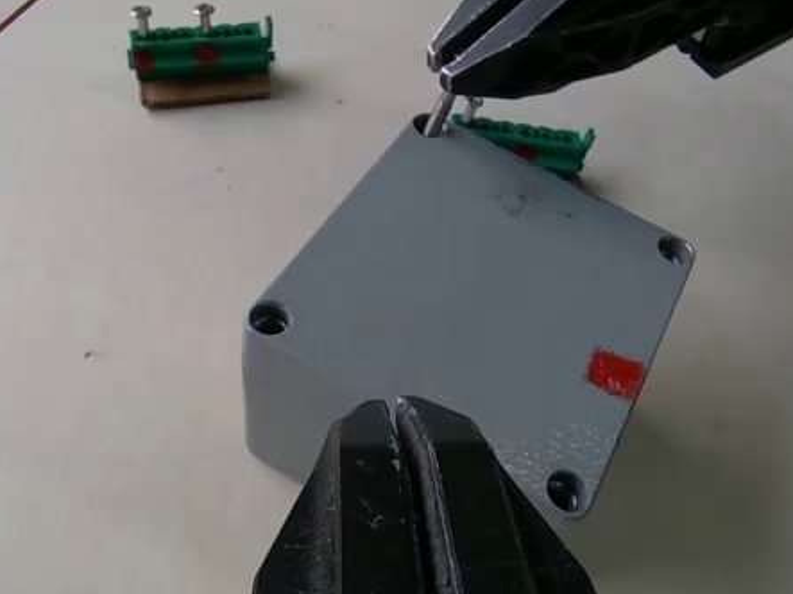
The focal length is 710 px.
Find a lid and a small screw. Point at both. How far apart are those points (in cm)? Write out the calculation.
Lid: pixel (471, 296), depth ≈ 14.6 cm
Small screw: pixel (441, 111), depth ≈ 16.3 cm
Offset across the image ≈ 4.5 cm
Depth offset = 16.3 − 14.6 = 1.7 cm
Straight-line distance = √(offset across the image² + depth offset²) = √(4.5² + 1.7²) = 4.8 cm
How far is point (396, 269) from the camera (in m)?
0.15
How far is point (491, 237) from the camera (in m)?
0.15
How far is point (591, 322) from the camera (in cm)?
14.6
